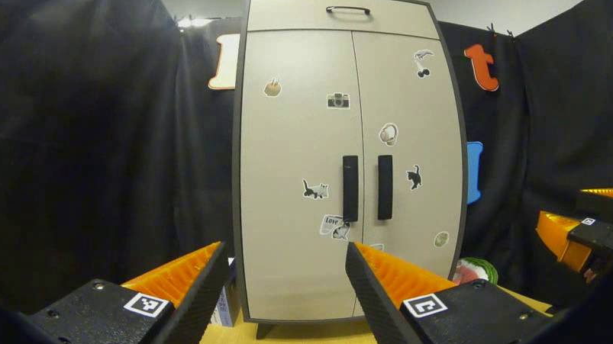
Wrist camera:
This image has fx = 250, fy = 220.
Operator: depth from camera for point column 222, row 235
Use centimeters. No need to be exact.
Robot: About 95 cm.
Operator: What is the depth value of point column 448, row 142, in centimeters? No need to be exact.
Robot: The depth is 48 cm.
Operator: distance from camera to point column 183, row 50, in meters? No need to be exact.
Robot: 0.88 m.
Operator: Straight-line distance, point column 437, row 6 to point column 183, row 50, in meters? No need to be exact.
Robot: ~1.92 m
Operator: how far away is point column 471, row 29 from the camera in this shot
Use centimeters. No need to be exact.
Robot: I'd estimate 78 cm.
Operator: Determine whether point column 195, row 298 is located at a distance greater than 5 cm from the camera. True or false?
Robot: true
